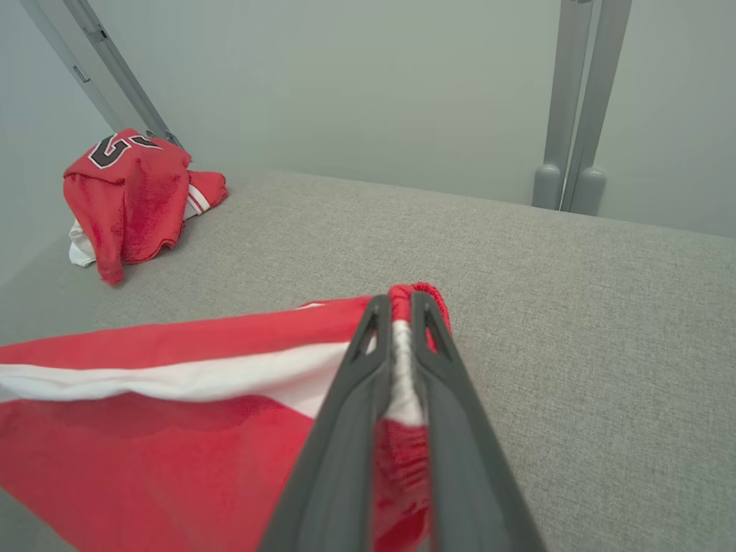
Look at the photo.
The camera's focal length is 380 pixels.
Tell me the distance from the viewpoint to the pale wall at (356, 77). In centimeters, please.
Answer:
The camera is 64.7 centimeters from the pale wall at (356, 77).
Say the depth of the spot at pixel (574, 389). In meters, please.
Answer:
The camera is 0.233 meters from the spot at pixel (574, 389).
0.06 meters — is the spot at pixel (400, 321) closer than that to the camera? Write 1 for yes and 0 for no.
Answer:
0
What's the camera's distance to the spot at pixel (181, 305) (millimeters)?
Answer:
I'd estimate 365 millimeters.
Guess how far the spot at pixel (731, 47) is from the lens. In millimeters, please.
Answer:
The depth is 380 millimeters.
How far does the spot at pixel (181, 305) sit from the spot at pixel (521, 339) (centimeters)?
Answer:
30.3 centimeters or so.
